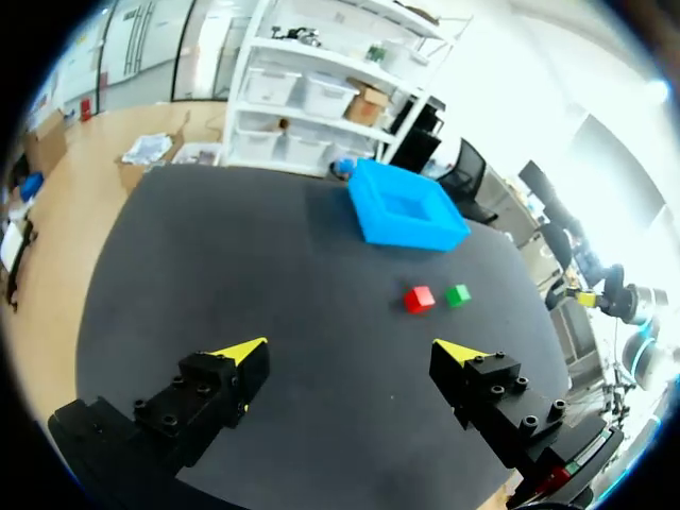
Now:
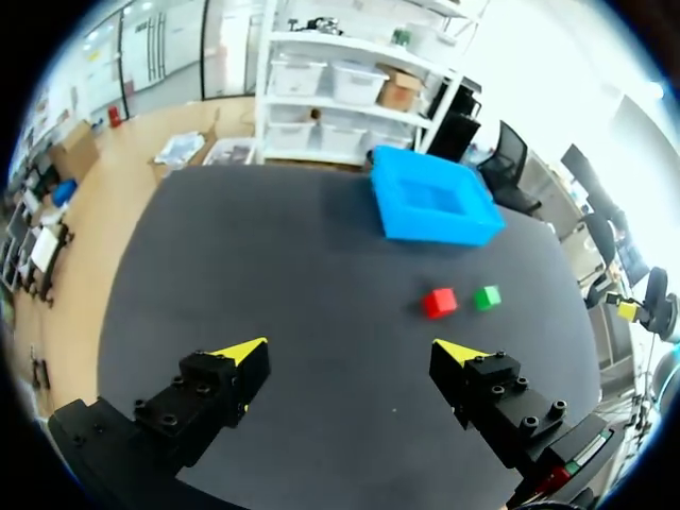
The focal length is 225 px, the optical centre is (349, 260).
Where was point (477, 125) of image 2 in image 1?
[438, 142]
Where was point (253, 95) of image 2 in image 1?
[224, 100]
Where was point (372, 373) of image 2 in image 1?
[366, 367]
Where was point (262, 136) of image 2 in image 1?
[229, 143]
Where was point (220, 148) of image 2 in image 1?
[186, 152]
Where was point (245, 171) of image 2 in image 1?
[225, 173]
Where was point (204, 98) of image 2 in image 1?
[173, 99]
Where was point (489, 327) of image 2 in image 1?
[464, 321]
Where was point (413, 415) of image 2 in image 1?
[407, 405]
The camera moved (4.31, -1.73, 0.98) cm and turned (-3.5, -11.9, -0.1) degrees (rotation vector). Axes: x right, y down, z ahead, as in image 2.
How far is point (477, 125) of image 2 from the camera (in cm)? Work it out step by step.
In image 1: (438, 142)
Lens distortion: too large to triangulate
Estimated depth: about 127.4 cm
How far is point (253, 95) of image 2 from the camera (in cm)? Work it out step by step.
In image 1: (224, 100)
Lens distortion: too large to triangulate
Estimated depth: about 224.8 cm
